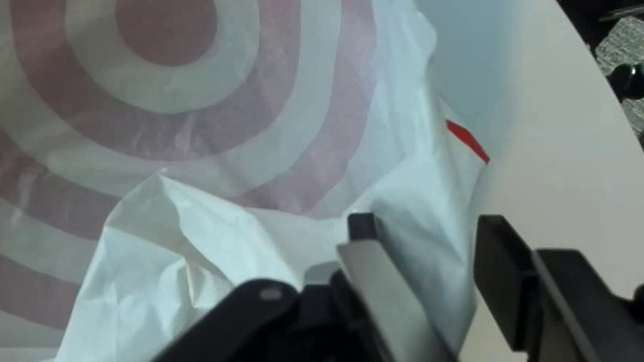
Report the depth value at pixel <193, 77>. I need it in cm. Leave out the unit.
27
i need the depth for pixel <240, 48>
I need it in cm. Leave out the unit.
27
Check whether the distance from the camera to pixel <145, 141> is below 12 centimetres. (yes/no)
no
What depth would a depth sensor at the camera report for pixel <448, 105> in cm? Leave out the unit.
29
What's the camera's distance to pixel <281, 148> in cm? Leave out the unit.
27
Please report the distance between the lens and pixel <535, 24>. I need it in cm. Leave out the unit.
29
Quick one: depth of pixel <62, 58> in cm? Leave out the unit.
26
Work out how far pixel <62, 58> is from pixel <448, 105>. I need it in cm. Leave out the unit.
18
